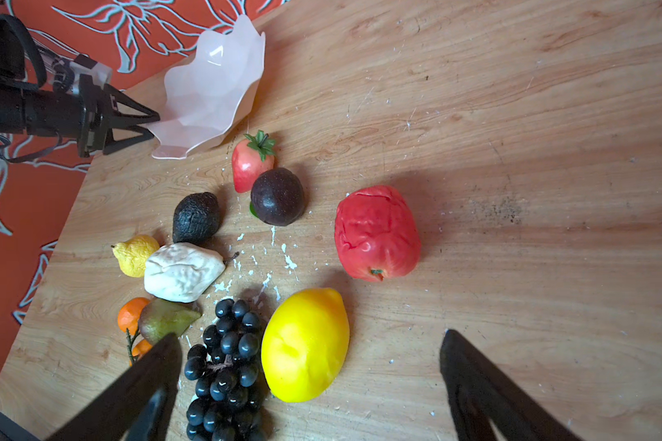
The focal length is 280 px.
Told to pick the object farther left in the photo, which should the robot choose: the smooth yellow lemon located at x=134, y=250 or the red wrinkled fruit located at x=376, y=235? -> the smooth yellow lemon
Would a robot that believes the red wrinkled fruit located at x=376, y=235 is further right than the smooth yellow lemon located at x=134, y=250 in this view be mistaken? -> no
